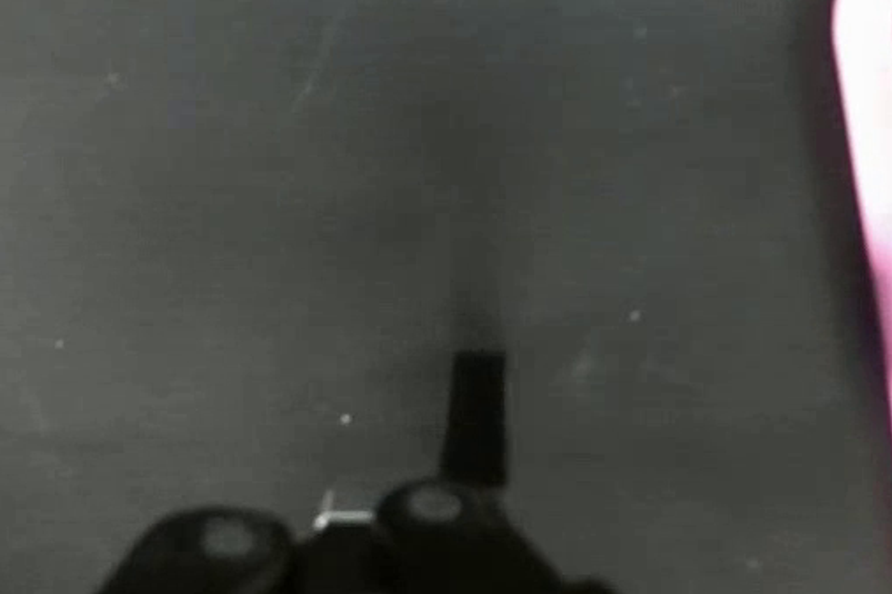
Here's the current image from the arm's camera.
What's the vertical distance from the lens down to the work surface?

15.3 centimetres

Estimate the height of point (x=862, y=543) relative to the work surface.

0.0 centimetres

